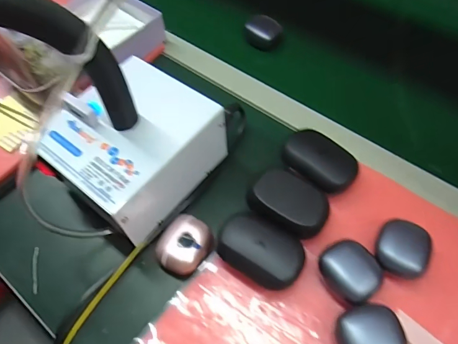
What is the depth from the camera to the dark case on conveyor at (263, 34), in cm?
56.3
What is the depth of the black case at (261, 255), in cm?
36.0
